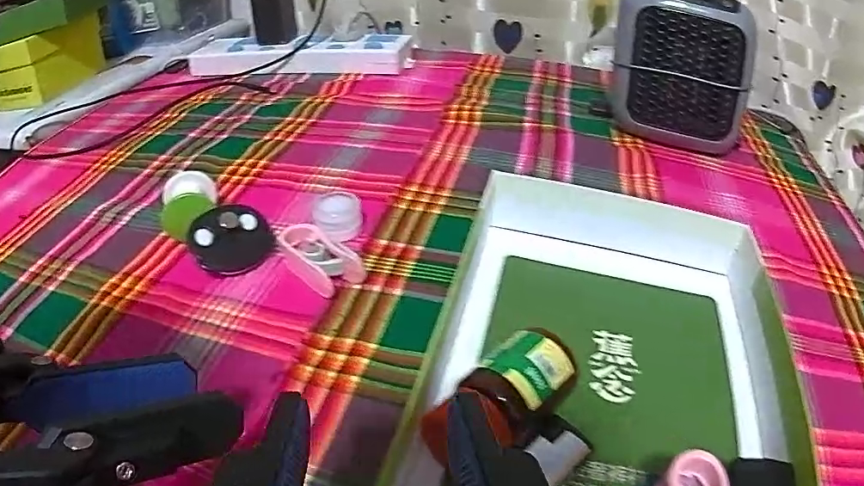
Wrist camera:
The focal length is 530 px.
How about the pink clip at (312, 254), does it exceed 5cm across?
No
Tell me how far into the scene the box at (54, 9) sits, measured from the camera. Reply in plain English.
The box at (54, 9) is at a depth of 51cm.
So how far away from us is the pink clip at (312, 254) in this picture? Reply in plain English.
The depth at the pink clip at (312, 254) is 27cm.
